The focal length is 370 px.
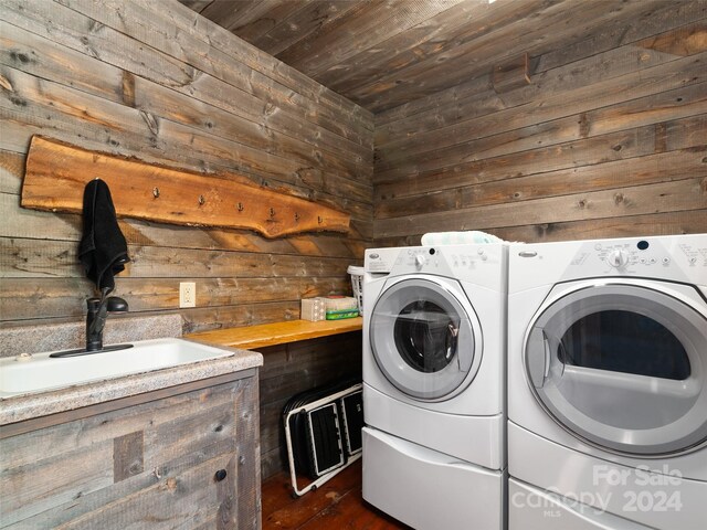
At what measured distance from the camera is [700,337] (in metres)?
1.03

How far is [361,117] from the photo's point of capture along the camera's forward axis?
2.68 metres

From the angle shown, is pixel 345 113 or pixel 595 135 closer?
pixel 595 135

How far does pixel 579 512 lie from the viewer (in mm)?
1229

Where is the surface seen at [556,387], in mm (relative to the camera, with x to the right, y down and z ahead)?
(699, 421, 1271)

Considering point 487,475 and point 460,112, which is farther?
point 460,112

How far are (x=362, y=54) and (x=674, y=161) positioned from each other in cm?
162

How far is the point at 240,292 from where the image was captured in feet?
6.23

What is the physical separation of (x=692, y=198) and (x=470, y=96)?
128cm

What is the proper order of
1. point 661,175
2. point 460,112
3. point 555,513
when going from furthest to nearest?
point 460,112, point 661,175, point 555,513

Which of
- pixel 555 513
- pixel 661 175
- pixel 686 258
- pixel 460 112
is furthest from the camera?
pixel 460 112

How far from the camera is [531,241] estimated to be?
6.88 feet

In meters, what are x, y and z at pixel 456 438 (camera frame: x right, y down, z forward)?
(0.41, 0.70, 1.48)

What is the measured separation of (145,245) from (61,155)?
43 cm

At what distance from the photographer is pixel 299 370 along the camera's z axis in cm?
222

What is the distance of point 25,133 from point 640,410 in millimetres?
2202

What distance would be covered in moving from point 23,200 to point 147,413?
2.83 ft

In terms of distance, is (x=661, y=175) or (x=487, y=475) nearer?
(x=487, y=475)

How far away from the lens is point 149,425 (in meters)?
1.01

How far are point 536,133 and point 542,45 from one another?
44 centimetres

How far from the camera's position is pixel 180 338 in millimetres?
1538

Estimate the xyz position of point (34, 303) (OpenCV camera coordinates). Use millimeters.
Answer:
(-1114, 133, 1289)

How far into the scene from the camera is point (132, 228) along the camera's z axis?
59.7 inches
